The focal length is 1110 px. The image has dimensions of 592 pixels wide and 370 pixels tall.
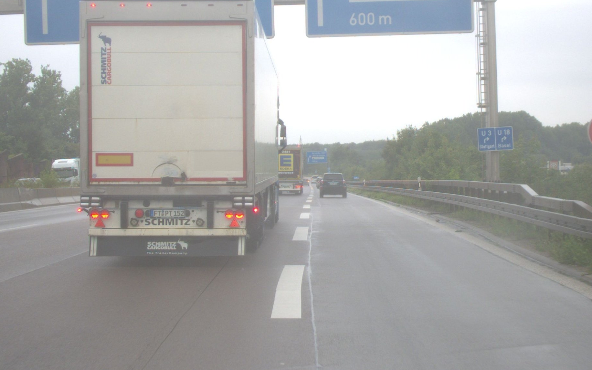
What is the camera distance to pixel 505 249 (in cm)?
2043

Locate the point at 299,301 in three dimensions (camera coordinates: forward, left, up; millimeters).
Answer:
(12492, -36, -1300)

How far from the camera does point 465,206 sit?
37129mm

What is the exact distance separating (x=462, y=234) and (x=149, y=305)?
14.4 metres

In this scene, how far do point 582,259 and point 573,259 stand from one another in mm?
301

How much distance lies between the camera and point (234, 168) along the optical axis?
15.4 metres

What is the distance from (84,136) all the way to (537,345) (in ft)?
26.5

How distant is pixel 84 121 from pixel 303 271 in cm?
378

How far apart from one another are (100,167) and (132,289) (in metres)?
2.51

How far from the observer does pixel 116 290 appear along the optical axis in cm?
1351

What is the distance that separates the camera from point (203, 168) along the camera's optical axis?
15393 millimetres

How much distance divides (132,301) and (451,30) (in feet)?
94.6

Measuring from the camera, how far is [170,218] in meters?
15.4

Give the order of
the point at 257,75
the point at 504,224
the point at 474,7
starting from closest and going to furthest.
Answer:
the point at 257,75 < the point at 504,224 < the point at 474,7

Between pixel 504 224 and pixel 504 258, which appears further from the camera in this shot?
pixel 504 224

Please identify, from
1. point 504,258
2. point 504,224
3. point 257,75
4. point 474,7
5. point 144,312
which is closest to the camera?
point 144,312

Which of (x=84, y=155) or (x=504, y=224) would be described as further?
(x=504, y=224)

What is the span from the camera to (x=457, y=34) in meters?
41.6

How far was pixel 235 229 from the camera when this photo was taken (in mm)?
15362

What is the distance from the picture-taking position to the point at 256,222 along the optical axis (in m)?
17.8

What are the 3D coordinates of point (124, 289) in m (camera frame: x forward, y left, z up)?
(13.51, 2.09, -1.27)

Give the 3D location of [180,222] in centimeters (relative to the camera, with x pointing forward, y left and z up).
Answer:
(1542, 161, -52)

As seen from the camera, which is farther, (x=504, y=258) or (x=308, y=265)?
(x=504, y=258)
